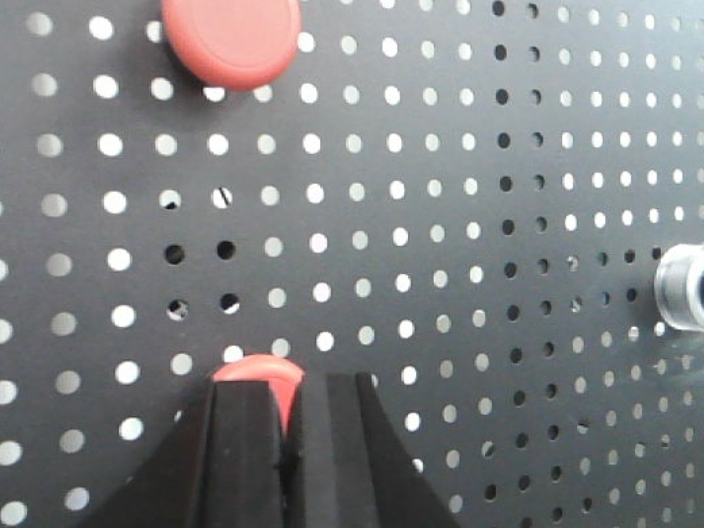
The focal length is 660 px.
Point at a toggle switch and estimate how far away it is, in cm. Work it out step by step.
Pixel: (695, 285)
Edge pixels: (692, 245), (692, 330)
Size in the image = 330 - 245 = 85 px
Real size ≈ 3.4 cm
Distance = focal length * real size / size in the image = 660 * 3.4 / 85 = 26.4 cm
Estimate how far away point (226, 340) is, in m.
0.194
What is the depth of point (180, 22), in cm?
16.4
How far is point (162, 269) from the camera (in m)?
0.186
